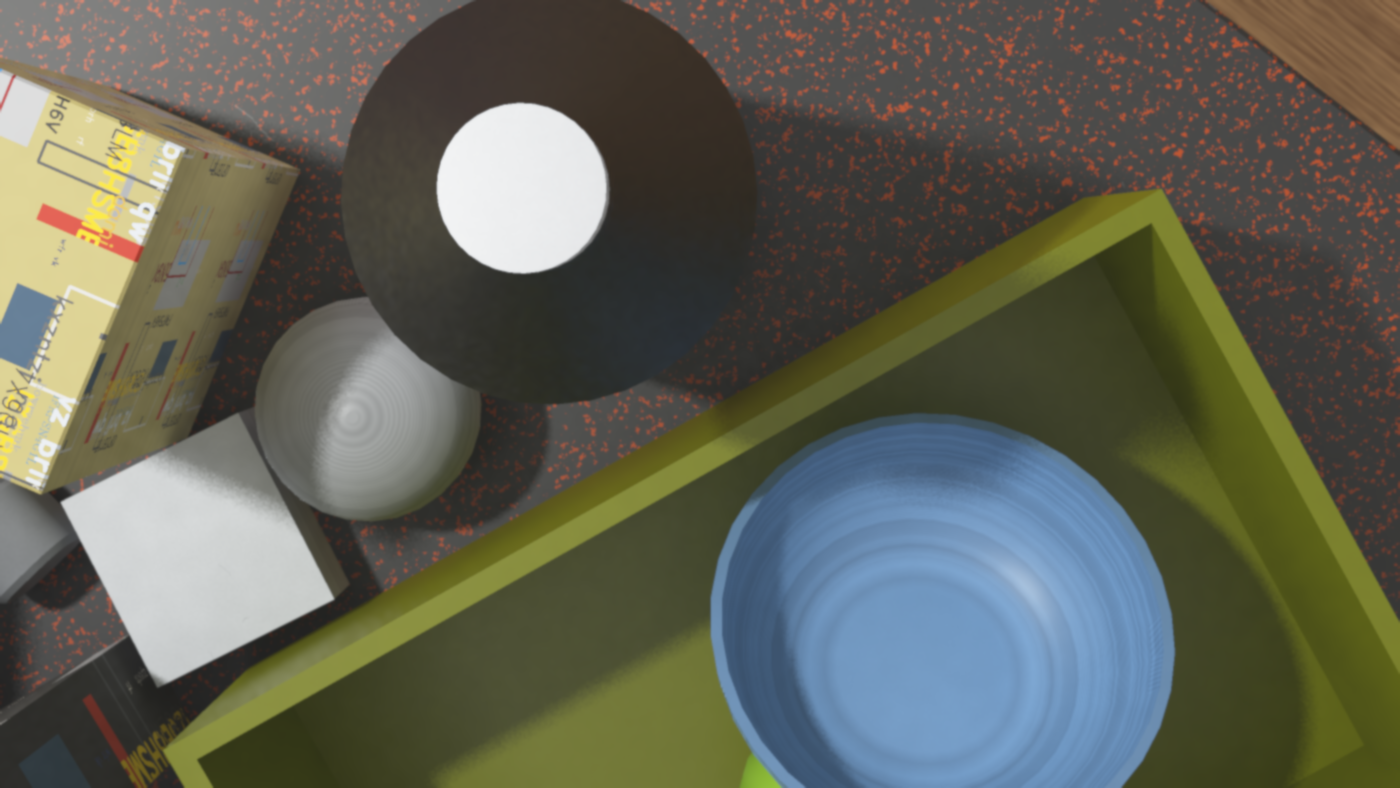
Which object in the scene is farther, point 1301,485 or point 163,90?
point 163,90

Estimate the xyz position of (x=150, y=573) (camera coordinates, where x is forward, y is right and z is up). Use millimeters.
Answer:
(699, -165, -54)

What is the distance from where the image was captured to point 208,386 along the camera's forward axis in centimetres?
72.5

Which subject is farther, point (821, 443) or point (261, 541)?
point (261, 541)

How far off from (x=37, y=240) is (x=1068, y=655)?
1.008 feet

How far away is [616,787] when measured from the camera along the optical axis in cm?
73.2

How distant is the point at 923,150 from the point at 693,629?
0.17 metres

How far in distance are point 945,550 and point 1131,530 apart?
5.8 cm

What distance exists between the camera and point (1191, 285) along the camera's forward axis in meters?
0.60

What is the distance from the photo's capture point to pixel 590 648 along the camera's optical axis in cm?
72.9

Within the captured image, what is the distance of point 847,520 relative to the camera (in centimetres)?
67.6

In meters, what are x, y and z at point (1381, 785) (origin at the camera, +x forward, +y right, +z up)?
(0.692, 0.203, -0.117)

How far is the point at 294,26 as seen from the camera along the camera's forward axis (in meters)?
0.72

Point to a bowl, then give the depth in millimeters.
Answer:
(940, 615), 675 millimeters

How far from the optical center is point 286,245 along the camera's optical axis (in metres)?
0.72

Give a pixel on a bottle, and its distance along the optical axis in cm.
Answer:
[549,197], 41.3 cm

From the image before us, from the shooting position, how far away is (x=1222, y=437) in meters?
0.68

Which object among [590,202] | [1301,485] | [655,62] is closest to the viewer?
[590,202]

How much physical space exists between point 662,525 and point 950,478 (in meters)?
0.10
